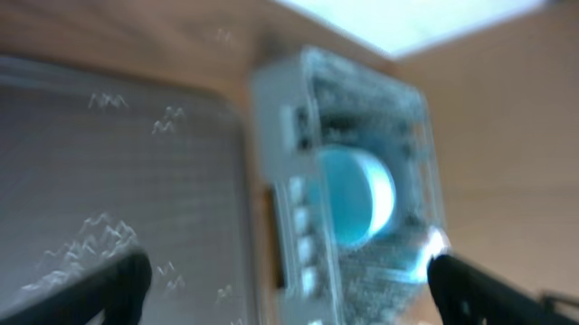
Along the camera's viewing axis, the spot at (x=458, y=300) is 8 cm out.
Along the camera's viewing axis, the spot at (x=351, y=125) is 61 cm out.
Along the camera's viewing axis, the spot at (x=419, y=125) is 74 cm out.
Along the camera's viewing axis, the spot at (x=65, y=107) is 25 cm out.
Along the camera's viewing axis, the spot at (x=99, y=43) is 28 cm out.
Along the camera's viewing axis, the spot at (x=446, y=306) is 9 cm out.
